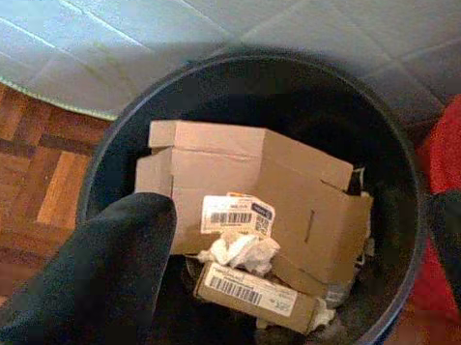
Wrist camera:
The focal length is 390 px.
(1) Guess how far the white barcode label located at (276, 298) is from the lens. Roughly is fine. Reply in plain English.
Solution: The white barcode label located at (276, 298) has a depth from the camera of 42 centimeters.
(2) Guess how far the cardboard box located at (227, 287) is from the lens. Roughly is fine. Reply in plain English.
Solution: The cardboard box located at (227, 287) has a depth from the camera of 42 centimeters.
(3) Do you know how wide the cardboard box located at (227, 287) is? Roughly is fine. Reply in plain English.
Solution: Measured across, the cardboard box located at (227, 287) comes to 4 centimeters.
(4) Measured side to side, is the white barcode label located at (276, 298) larger than 6 centimeters? True or false?
Solution: False.
(5) Measure the cardboard box located at (227, 287) for me, longest side. Roughly is fine. Reply in plain English.
Solution: Along its longest axis, the cardboard box located at (227, 287) measures 13 centimeters.
(6) Can u tell how long the white barcode label located at (276, 298) is
Roughly is fine. Reply in plain English.
Solution: Tip to tip, the white barcode label located at (276, 298) measures about 10 centimeters.
